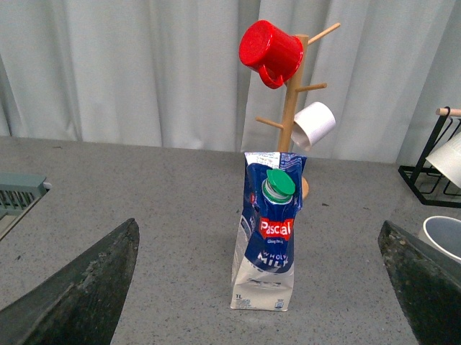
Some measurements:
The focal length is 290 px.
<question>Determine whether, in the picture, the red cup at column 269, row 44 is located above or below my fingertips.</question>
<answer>above</answer>
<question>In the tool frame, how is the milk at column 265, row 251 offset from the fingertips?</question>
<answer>right: 0.024 metres, then down: 0.133 metres, then forward: 0.125 metres</answer>
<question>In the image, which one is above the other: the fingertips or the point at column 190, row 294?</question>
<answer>the fingertips</answer>
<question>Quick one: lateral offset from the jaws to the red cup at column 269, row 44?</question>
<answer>right: 0.044 metres</answer>
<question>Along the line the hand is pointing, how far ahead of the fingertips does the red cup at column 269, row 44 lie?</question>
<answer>0.347 metres</answer>
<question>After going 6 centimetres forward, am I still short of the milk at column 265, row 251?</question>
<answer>yes</answer>
